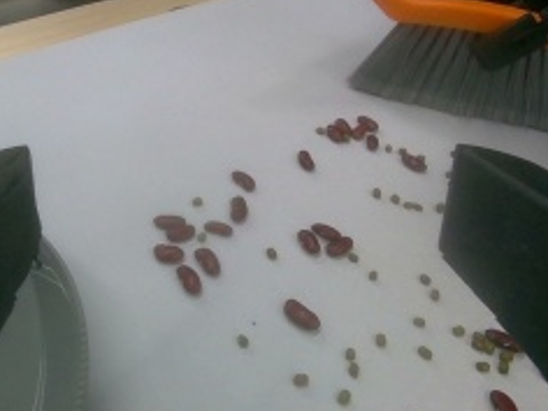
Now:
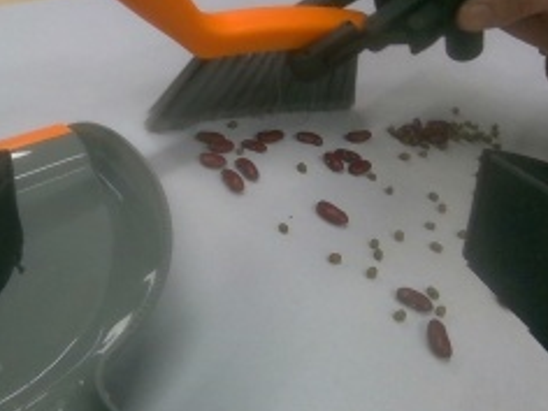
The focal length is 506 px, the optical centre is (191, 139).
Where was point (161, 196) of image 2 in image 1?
[82, 338]
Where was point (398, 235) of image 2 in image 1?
[379, 340]
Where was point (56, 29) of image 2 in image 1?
[17, 94]
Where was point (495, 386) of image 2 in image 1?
out of view
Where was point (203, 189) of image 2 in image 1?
[155, 292]
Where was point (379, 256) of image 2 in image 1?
[355, 373]
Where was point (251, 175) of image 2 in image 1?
[212, 269]
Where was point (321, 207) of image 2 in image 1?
[289, 309]
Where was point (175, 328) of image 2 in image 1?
out of view
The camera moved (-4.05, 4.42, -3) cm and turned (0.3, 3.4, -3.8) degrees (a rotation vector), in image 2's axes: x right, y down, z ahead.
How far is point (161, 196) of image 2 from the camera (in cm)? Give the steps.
In image 1: (82, 338)
Lens distortion: small
With the camera's turn undone = (82, 338) rotated by (-0.3, -3.4, 3.8) degrees = (37, 335)
Parallax in y = 335 - 196 = 139 px
Pixels from centre = 335 - 139 = 196 px
Depth = (focal length * move down - pixels from centre * move ahead) / parallax = (506 * 4.42 - 196 * (-3)) / 139 = (2236.52 - (-588)) / 139 = 2824.52 / 139 = 20.3 cm
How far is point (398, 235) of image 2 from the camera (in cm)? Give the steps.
In image 1: (379, 340)
Lens distortion: small
With the camera's turn undone = (379, 340) rotated by (-0.3, -3.4, 3.8) degrees = (332, 350)
Parallax in y = 350 - 235 = 115 px
Pixels from centre = 350 - 139 = 211 px
Depth = (focal length * move down - pixels from centre * move ahead) / parallax = (506 * 4.42 - 211 * (-3)) / 115 = (2236.52 - (-633)) / 115 = 2869.52 / 115 = 25.0 cm
